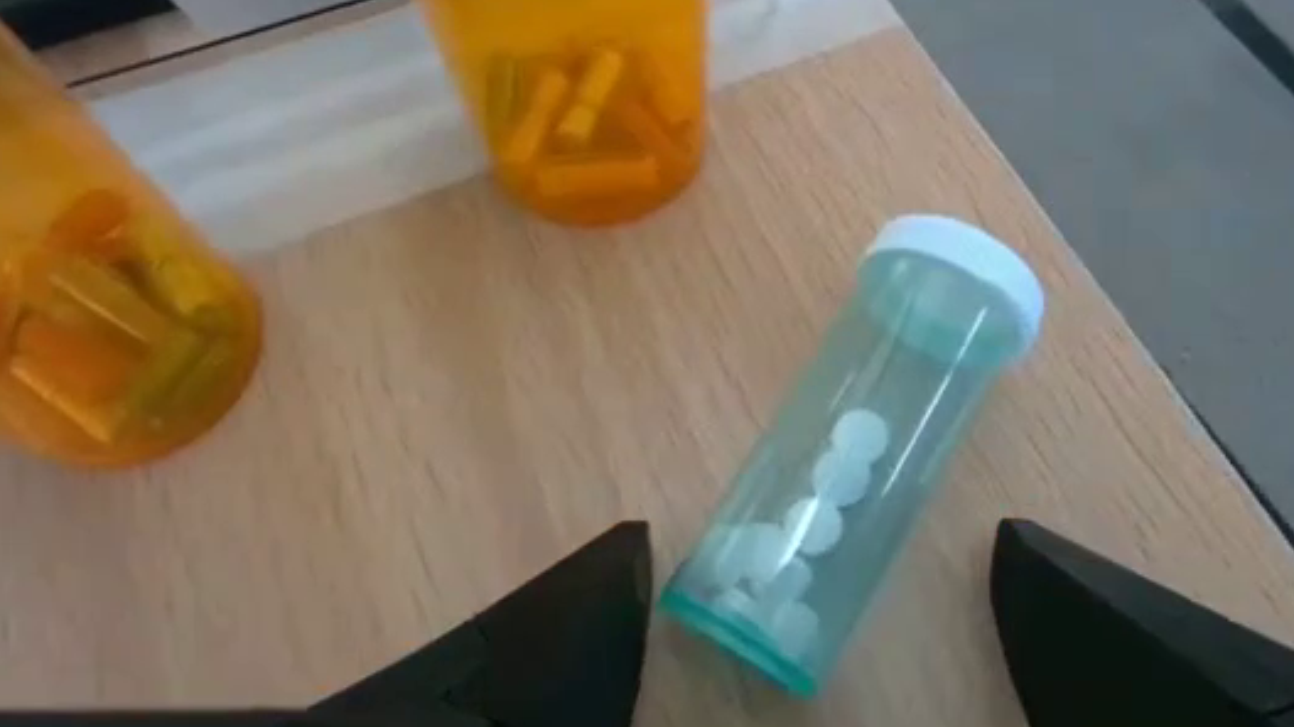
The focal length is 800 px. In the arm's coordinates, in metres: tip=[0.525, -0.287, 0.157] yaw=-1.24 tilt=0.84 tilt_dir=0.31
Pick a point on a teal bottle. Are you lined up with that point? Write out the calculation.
Teal bottle: at (850, 487)
Spot straight below the gripper: (826, 550)
Offset right in the picture ≈ 0.003 m
Offset up in the picture ≈ 0.006 m
Picture right, in the arm's axes = (cos(yaw), sin(yaw)) = (cos(-1.24), sin(-1.24)) = (0.325, -0.946)
Picture up, in the arm's axes = (-sin(yaw), cos(yaw)) = (0.946, 0.325)
Move = offset right * picture right + offset up * picture up = 0.003 * (0.325, -0.946) + 0.006 * (0.946, 0.325) = (0.007, -0.001) m
Target = tip + move = (0.525, -0.287) + (0.007, -0.001) = (0.532, -0.288) m
Length of the move = sqrt(0.007^2 + (-0.001)^2) = 0.007 m
Lined up (within 0.02 m)? 0.007 < 0.02, so yes
